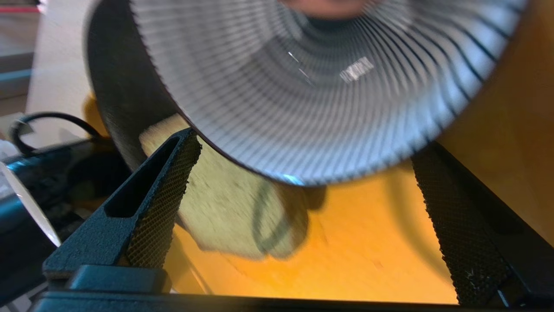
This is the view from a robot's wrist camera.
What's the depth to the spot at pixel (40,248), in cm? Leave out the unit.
33.3

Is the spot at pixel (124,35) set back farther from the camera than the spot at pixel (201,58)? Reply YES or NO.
YES

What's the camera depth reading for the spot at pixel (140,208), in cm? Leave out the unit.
7.5

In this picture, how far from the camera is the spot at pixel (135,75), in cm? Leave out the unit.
18.5

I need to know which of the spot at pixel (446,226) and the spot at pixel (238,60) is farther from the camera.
spot at pixel (238,60)

